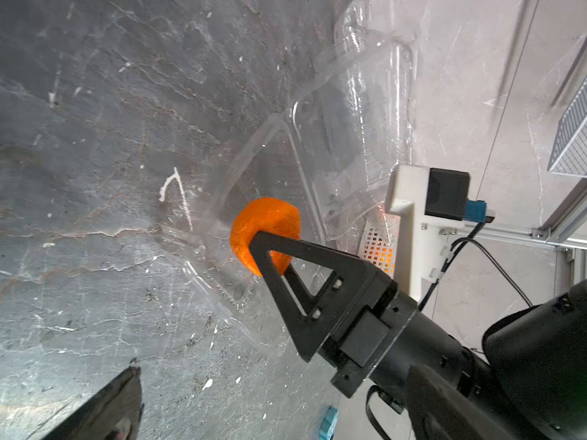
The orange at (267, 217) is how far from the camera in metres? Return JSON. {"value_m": 0.19}
